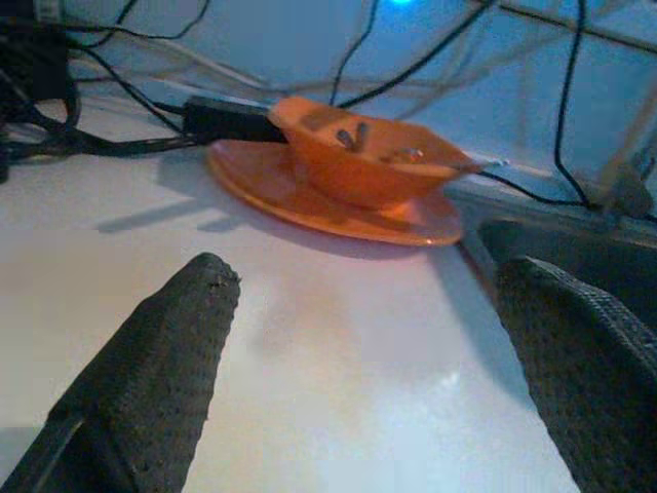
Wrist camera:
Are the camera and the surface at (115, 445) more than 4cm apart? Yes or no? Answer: Yes.
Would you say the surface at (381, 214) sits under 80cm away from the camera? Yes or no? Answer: Yes.
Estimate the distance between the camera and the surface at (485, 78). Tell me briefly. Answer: I'd estimate 49.3cm.
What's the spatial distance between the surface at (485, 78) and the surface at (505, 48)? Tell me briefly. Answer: About 3.8cm, straight-line.
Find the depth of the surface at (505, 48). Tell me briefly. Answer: I'd estimate 47.2cm.
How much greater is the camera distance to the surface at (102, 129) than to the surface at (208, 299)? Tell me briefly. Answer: It's 31.2cm deeper.
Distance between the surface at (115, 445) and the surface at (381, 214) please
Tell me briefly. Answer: approx 33.1cm
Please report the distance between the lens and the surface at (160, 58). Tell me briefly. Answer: 46.8cm from the camera.
